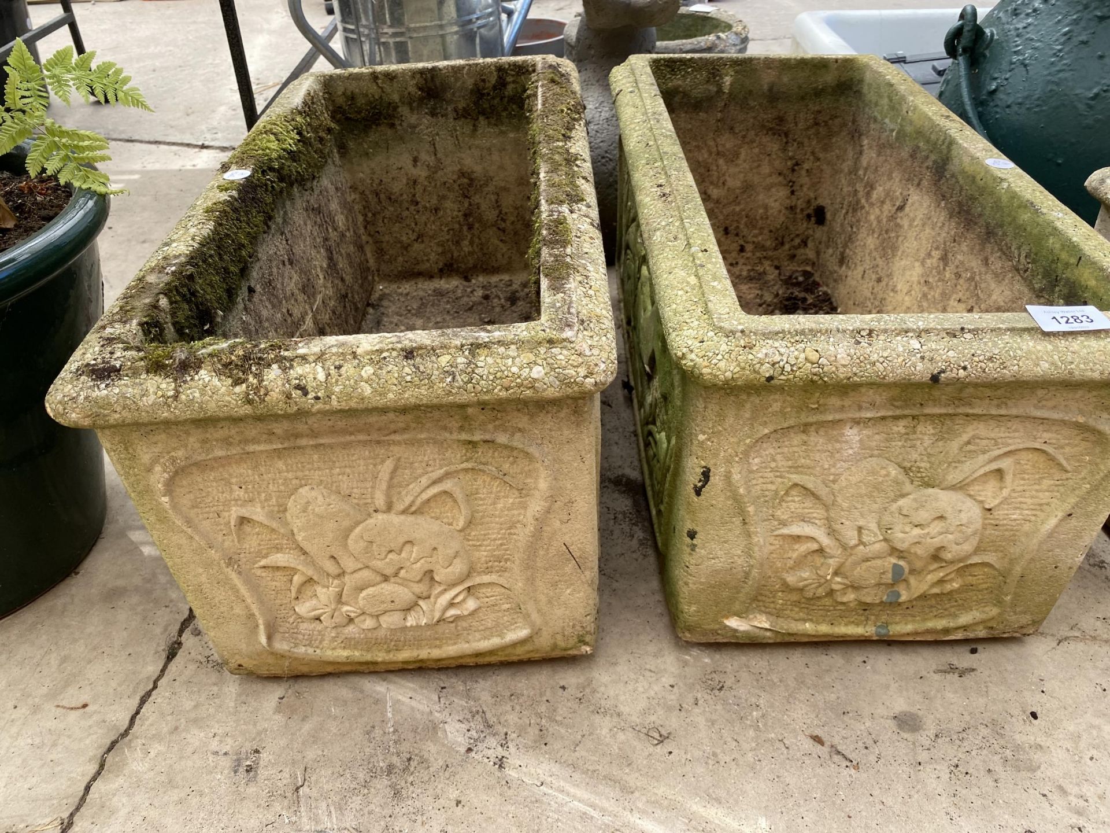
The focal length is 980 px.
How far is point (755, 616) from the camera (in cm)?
81.3
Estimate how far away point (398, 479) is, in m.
0.68
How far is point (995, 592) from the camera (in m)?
0.80
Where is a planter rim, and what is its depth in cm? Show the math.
Pixel: (384, 358)
Edges: (51, 389), (597, 242)
Apparent size = √((597 - 51)² + (389 - 242)²) = 565 px
True size ≈ 35.5 cm
Distance from the camera = focal length × true size / apparent size = 980 × 35.5 / 565 = 61.6 cm
